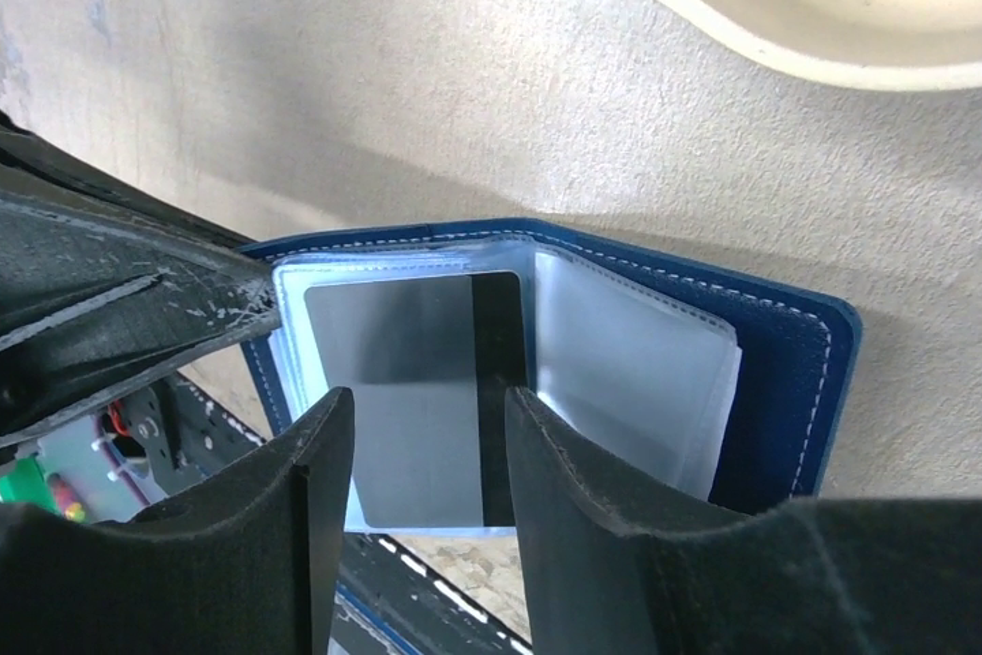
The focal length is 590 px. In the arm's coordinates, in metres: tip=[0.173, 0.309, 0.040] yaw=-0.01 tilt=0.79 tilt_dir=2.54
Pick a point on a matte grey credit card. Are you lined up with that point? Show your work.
Matte grey credit card: at (418, 337)
Going straight down, the gripper lands at: (455, 380)
Gap right in the image: about -0.009 m
Gap up in the image: about 0.011 m
Image right, in the arm's axes = (cos(yaw), sin(yaw)) = (cos(-0.01), sin(-0.01)) = (1.000, -0.010)
Image up, in the arm's axes = (-sin(yaw), cos(yaw)) = (0.010, 1.000)
Move = gap right * image right + gap up * image up = -0.009 * (1.000, -0.010) + 0.011 * (0.010, 1.000) = (-0.009, 0.011) m
Target = tip + move = (0.173, 0.309) + (-0.009, 0.011) = (0.164, 0.320) m
Distance to move = sqrt((-0.009)^2 + 0.011^2) = 0.014 m
Lined up (within 0.02 m)? 0.014 < 0.02, so yes
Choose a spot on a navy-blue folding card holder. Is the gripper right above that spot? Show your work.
Navy-blue folding card holder: at (799, 326)
Going straight down, the gripper lands at: (455, 380)
Gap right in the image: about 0.071 m
Gap up in the image: about 0.033 m
Image right, in the arm's axes = (cos(yaw), sin(yaw)) = (cos(-0.01), sin(-0.01)) = (1.000, -0.010)
Image up, in the arm's axes = (-sin(yaw), cos(yaw)) = (0.010, 1.000)
Move = gap right * image right + gap up * image up = 0.071 * (1.000, -0.010) + 0.033 * (0.010, 1.000) = (0.071, 0.032) m
Target = tip + move = (0.173, 0.309) + (0.071, 0.032) = (0.244, 0.341) m
Distance to move = sqrt(0.071^2 + 0.032^2) = 0.078 m
Lined up (within 0.02 m)? 0.078 >= 0.02, so no
